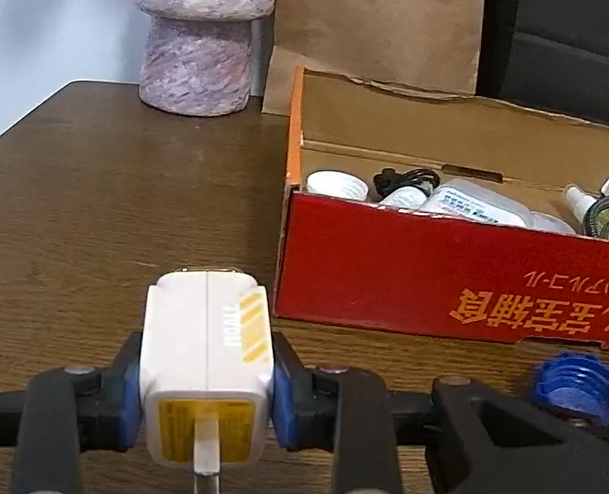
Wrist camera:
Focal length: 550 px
Q: For pixel column 57, row 80 and pixel column 368, row 394, which is farther from the camera?
A: pixel column 57, row 80
Q: Estimate the distance between the camera and pixel column 106, row 486. Report lengths in m.
A: 0.173 metres
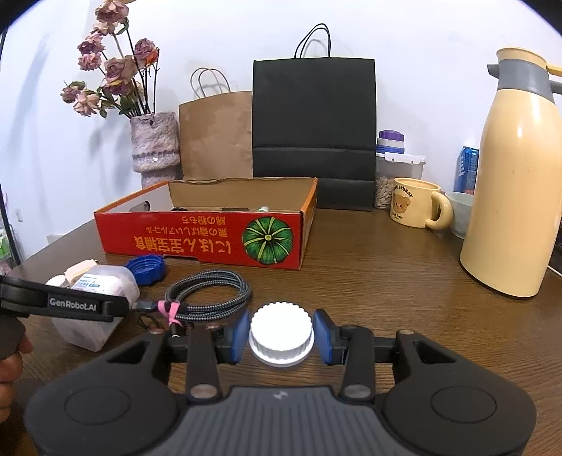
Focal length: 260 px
Q: For pixel column 305, row 109 and pixel column 133, row 235, which is farther from the camera?
A: pixel column 305, row 109
Q: Estimate the distance between the camera and pixel column 250, row 81. Report lengths in m.
A: 0.544 metres
